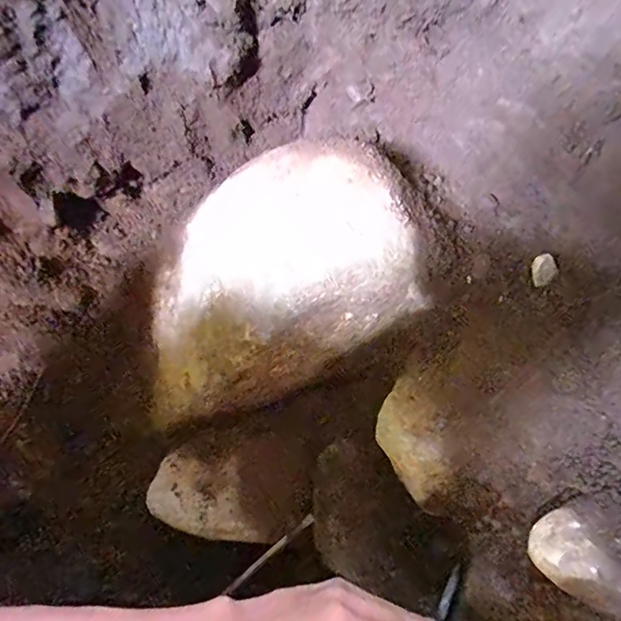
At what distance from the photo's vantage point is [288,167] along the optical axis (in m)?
0.44

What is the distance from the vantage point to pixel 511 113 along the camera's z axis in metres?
0.43

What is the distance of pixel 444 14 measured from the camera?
0.43 meters

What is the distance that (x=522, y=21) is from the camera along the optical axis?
0.41 meters

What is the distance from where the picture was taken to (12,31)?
427 mm

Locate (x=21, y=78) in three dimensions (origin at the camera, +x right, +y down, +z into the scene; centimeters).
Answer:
(-27.4, -22.0, 44.8)

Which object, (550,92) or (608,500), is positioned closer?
(608,500)

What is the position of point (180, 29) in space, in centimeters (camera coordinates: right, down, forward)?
(-12.4, -26.9, 45.2)

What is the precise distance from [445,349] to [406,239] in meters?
0.11

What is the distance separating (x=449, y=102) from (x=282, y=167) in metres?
0.18

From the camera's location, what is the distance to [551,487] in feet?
1.16

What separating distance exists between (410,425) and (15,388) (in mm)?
432

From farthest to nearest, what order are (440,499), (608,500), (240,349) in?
(240,349), (440,499), (608,500)

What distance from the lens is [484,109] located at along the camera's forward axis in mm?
446

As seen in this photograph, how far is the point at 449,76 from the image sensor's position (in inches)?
17.89

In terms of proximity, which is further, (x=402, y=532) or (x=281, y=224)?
(x=402, y=532)

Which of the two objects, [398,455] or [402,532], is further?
[402,532]

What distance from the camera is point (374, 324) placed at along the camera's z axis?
44.2 cm

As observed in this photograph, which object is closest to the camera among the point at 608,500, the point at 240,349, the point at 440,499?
the point at 608,500

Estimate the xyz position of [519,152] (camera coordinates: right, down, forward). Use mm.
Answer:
(198, -150, 449)

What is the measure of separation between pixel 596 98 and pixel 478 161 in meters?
0.12

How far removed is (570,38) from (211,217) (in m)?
0.35

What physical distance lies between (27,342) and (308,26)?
460 mm
